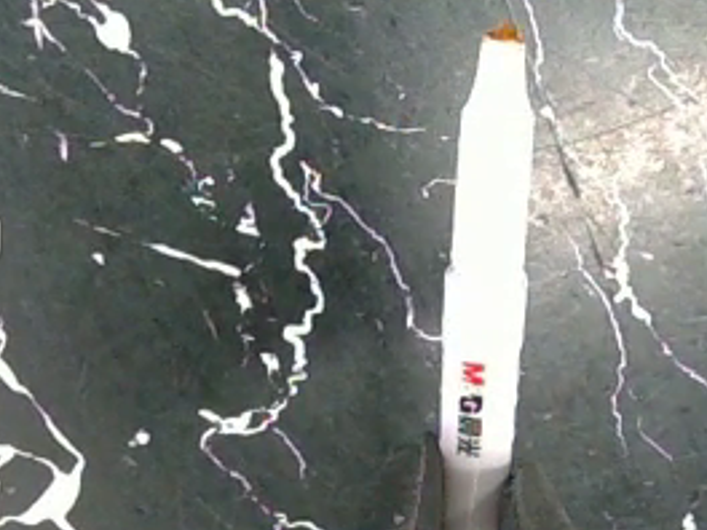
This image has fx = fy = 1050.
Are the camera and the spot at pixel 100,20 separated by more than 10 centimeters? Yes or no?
yes
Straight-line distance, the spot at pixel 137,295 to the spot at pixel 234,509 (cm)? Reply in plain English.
About 5.2 centimeters, straight-line.
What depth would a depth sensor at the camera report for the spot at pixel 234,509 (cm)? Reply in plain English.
It's roughly 22.8 centimeters from the lens.
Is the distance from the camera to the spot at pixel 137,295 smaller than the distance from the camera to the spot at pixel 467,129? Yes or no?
no
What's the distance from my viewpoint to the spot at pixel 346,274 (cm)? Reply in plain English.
It's about 21.0 centimeters away.
